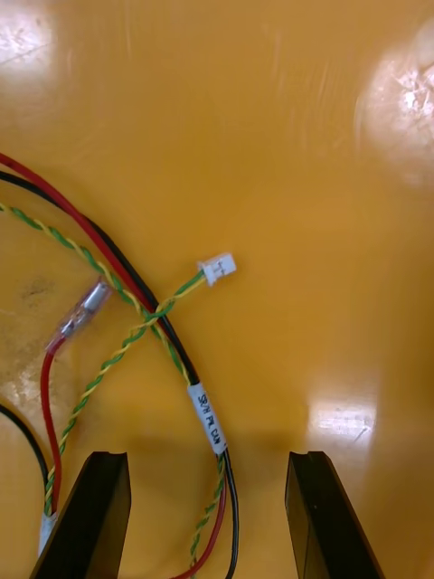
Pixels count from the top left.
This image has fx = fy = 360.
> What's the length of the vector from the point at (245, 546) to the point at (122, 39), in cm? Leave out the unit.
15.6
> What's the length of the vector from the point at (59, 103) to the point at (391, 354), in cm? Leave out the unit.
10.4
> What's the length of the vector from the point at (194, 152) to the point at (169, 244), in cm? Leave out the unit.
2.2
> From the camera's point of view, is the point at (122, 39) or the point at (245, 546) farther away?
point at (245, 546)
